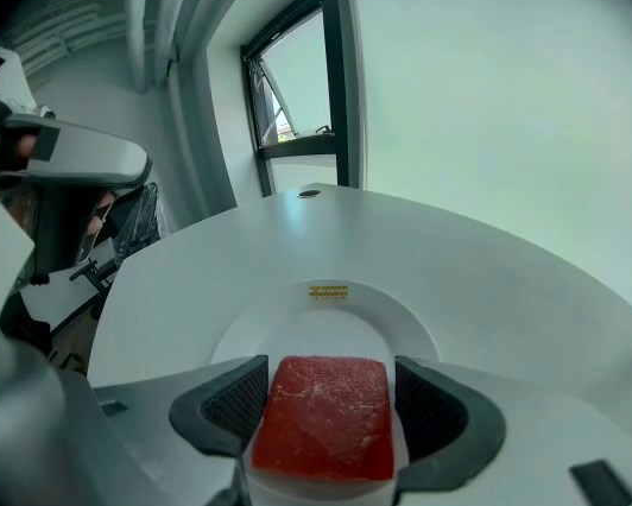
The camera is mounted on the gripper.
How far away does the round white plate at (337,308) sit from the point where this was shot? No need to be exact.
Around 5 inches.
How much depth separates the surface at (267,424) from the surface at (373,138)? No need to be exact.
The surface at (373,138) sits 25 inches further back.
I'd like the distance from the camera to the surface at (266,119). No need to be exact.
The depth is 48 inches.
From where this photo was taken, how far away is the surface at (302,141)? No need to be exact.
That's 37 inches.
